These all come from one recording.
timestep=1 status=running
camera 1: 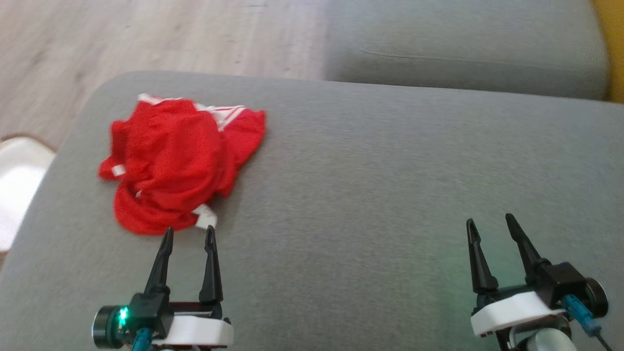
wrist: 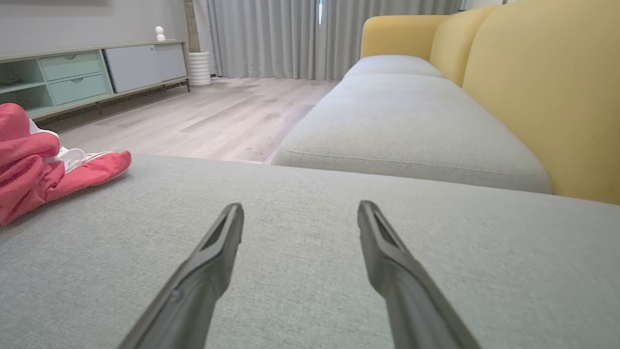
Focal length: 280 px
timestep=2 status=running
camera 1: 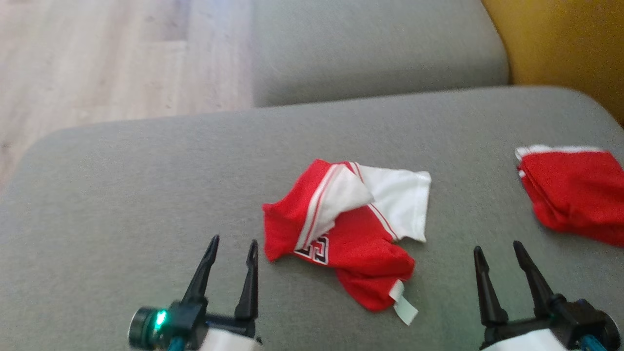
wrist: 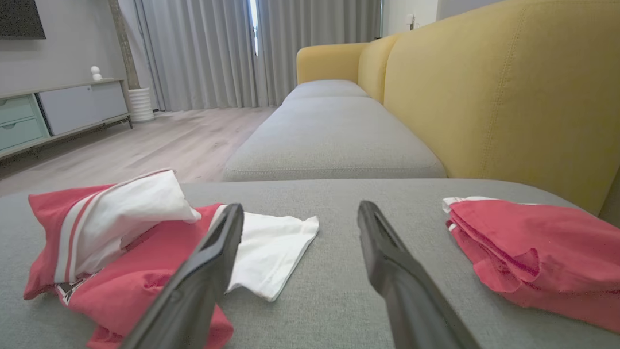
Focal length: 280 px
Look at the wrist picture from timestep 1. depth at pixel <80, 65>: 1.8 m
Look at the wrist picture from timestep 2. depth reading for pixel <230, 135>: 2.4 m
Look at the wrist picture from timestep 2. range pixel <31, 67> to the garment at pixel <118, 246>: 3.0 m
